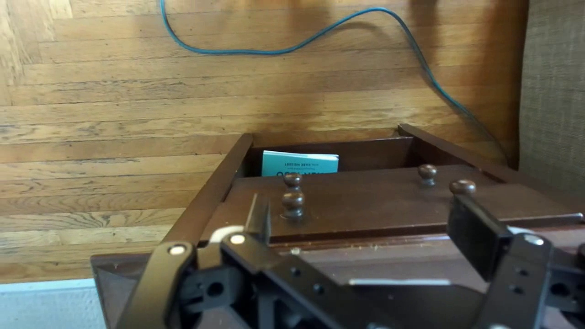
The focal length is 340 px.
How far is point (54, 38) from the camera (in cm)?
87.4
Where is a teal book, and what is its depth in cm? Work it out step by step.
Pixel: (281, 162)
Opposite edges: (262, 163), (337, 163)
Size in the image = 337 - 262 = 75 px
Actual size ≈ 16.2 cm
Distance from the camera = focal length · actual size / size in the image = 340 · 16.2 / 75 = 73.4 cm
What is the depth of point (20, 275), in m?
1.055
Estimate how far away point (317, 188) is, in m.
0.456
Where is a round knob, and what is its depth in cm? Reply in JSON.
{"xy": [462, 186], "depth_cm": 36.3}
